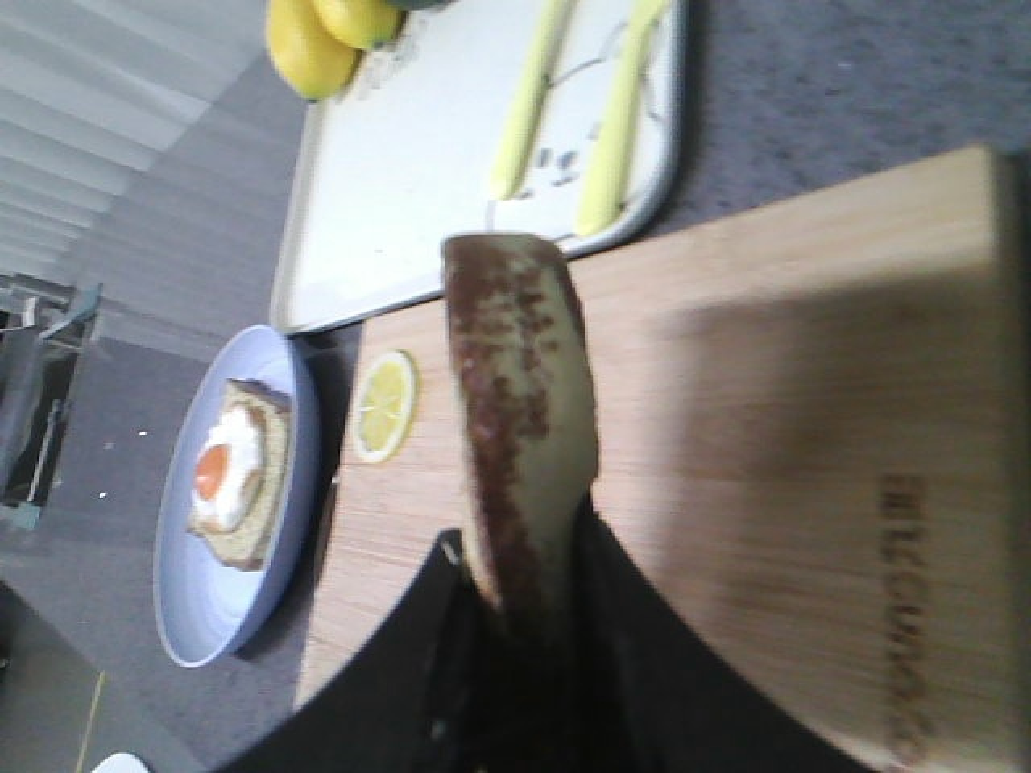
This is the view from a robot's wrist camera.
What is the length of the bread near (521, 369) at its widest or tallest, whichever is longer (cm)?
5.5cm end to end.
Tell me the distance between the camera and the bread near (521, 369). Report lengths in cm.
That's 10.2cm.
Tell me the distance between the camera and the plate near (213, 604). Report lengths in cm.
Roughly 54.3cm.
